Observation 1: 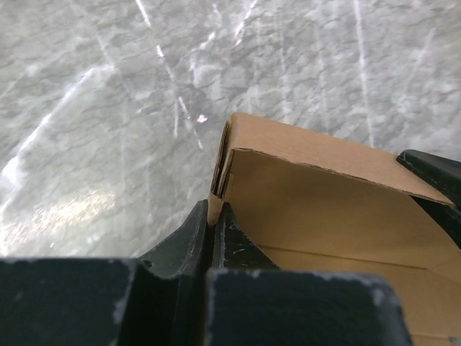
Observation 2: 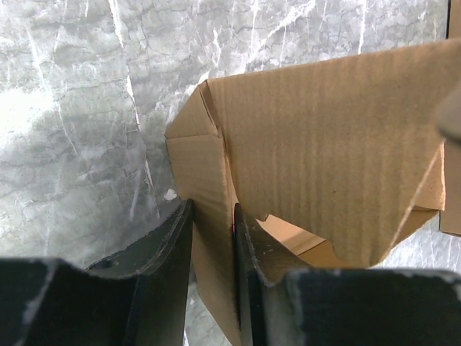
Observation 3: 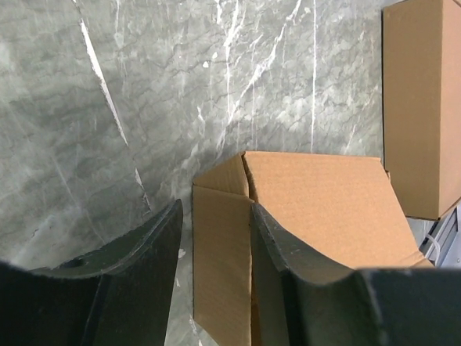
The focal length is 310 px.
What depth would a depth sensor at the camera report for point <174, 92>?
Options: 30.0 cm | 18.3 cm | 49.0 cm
18.3 cm
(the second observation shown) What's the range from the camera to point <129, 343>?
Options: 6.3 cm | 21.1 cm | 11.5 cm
6.3 cm
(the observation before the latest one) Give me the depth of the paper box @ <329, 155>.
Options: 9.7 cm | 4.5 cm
9.7 cm
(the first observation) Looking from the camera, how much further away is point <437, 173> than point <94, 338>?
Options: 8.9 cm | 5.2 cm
8.9 cm
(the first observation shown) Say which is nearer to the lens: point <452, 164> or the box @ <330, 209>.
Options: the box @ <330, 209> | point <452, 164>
point <452, 164>
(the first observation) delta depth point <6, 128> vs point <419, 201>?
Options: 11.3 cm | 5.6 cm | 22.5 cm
5.6 cm
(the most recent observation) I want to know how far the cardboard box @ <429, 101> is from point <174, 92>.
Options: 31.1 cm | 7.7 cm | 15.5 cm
31.1 cm
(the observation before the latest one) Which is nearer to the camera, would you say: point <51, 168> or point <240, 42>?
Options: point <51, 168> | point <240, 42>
point <51, 168>
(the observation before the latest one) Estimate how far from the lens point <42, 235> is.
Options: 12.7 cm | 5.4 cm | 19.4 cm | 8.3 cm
12.7 cm
